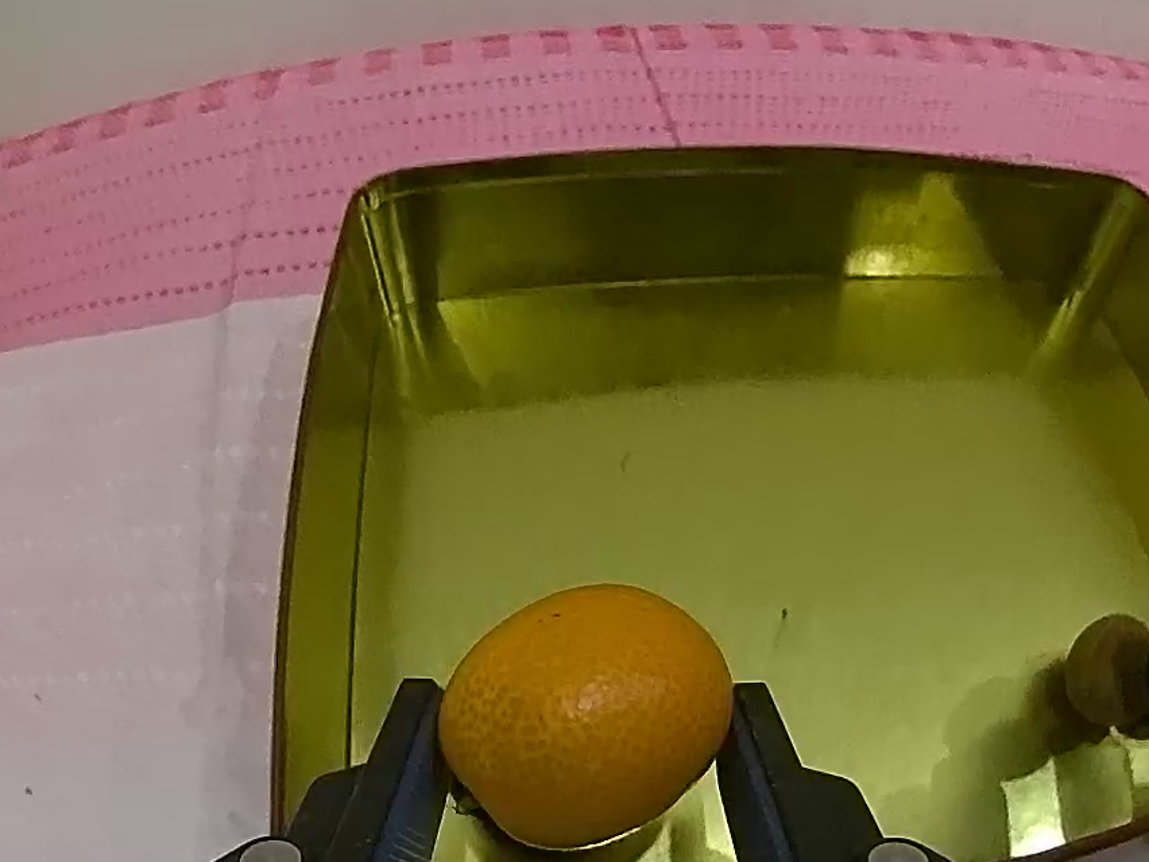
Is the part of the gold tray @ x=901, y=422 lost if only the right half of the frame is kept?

no

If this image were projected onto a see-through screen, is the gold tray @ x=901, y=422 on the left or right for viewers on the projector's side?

right

